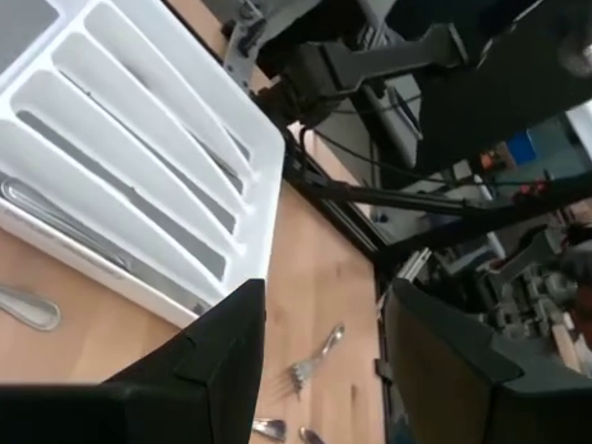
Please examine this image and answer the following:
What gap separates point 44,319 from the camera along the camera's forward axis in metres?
0.28

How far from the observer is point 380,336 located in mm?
703

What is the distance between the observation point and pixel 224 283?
1.404 ft

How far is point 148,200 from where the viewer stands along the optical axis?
388 millimetres

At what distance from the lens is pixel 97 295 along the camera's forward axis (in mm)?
319

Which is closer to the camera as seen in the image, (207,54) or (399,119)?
(207,54)

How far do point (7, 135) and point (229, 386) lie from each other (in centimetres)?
28.3

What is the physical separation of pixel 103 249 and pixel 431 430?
305mm

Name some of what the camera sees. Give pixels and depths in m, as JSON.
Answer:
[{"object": "fork", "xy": [313, 362], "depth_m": 0.519}]

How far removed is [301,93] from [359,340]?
1.223 ft

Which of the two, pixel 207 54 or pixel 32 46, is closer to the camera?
pixel 32 46

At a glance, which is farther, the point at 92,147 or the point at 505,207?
the point at 505,207

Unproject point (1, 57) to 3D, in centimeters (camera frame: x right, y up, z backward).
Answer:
(-22.5, 12.6, -31.4)

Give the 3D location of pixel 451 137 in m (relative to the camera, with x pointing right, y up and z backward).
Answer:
(1.140, 0.624, -3.068)

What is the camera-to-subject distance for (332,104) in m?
0.53

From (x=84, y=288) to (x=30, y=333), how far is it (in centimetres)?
4.9

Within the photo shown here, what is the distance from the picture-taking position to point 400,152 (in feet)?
3.30

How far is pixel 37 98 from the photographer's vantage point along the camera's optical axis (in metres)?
0.31
